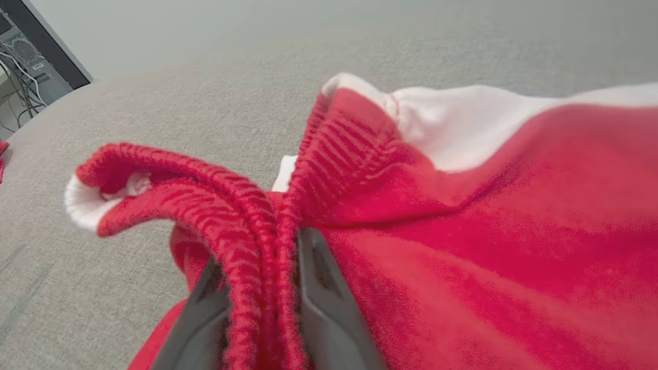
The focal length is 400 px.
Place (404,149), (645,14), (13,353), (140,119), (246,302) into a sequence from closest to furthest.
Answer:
(246,302)
(404,149)
(13,353)
(645,14)
(140,119)

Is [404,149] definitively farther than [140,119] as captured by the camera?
No

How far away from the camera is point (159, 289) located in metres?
0.16

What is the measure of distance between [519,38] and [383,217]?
0.14 meters

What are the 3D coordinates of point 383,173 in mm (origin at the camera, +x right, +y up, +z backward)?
(15, 3, -124)

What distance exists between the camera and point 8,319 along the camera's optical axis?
0.18 meters

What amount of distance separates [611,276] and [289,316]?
0.08m

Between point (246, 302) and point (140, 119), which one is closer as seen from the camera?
point (246, 302)

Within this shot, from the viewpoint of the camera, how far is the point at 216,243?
0.282 feet

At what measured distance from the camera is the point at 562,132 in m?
0.12

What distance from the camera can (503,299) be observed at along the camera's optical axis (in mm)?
104

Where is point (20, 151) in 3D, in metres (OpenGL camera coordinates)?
(-0.307, 0.035, -0.358)

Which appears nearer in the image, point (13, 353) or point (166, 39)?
point (13, 353)

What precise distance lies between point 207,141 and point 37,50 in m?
1.56

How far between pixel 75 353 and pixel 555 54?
9.40 inches

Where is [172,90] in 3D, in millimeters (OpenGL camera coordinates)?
(-131, 79, -324)

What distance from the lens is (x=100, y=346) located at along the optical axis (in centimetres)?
14.6

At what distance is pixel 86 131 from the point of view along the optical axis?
1.067 ft

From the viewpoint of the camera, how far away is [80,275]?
0.592ft

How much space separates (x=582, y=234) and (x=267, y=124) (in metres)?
0.15

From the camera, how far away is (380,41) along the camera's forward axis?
0.847 ft

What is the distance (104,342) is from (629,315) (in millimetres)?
169

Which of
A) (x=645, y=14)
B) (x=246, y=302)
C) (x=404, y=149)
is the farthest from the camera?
(x=645, y=14)
